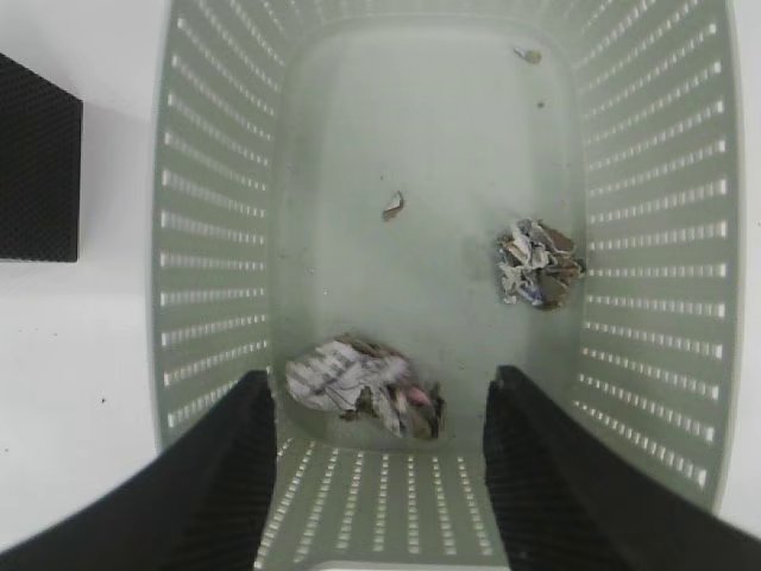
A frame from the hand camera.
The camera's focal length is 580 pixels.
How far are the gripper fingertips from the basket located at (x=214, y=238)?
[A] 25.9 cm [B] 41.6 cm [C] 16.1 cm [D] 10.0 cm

[D] 10.0 cm

